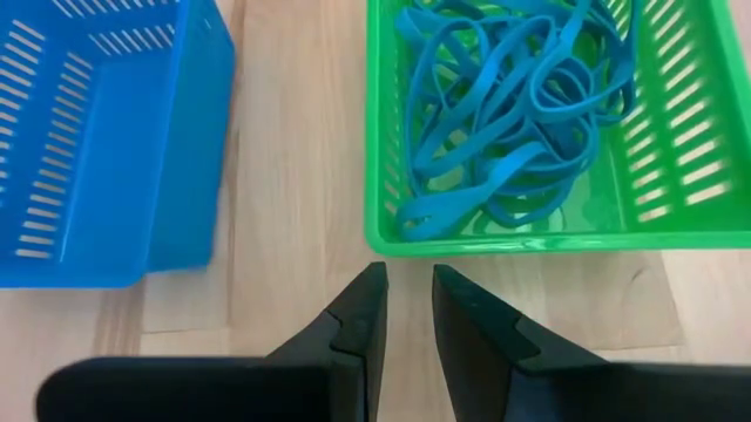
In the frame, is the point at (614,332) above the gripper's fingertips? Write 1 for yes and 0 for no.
0.

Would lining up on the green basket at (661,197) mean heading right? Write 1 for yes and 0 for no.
1

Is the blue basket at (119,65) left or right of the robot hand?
I'm going with left.

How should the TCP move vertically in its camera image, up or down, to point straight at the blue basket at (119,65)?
Move up in the image.

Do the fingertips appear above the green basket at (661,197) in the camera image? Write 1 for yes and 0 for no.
0.

